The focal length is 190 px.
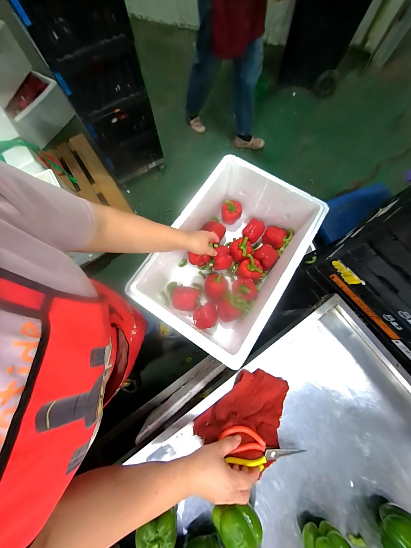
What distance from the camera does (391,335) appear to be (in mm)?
470

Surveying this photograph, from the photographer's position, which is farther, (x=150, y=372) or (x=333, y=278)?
(x=150, y=372)

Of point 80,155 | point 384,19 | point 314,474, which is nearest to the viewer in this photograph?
point 314,474

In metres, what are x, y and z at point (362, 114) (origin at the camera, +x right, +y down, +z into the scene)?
(1.295, -1.310, 1.566)

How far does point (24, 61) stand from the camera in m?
1.268

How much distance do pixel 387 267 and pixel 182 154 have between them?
157.4 cm

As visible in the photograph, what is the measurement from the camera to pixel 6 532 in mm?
155

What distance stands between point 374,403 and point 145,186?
1607 mm

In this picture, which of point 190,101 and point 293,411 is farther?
point 190,101

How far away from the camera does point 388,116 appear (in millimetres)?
1579

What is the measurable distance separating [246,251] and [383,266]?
0.365 m

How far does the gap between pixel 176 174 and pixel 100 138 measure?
543 millimetres

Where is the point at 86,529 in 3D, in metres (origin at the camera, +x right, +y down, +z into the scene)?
(-0.163, 0.349, 0.260)

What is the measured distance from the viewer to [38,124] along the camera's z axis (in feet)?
4.843

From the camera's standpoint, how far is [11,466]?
0.512ft

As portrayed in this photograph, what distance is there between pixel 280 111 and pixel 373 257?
71.48 inches

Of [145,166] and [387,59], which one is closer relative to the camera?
[145,166]

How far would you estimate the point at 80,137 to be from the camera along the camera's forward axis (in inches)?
51.71

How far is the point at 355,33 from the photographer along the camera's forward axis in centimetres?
154.3

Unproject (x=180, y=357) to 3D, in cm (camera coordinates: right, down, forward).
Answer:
(-15.6, 52.3, 118.4)

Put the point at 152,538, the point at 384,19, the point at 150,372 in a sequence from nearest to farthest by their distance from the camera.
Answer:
the point at 152,538 → the point at 150,372 → the point at 384,19

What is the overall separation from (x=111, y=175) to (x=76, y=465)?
1.476 meters

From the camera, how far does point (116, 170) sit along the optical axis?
1.287 metres
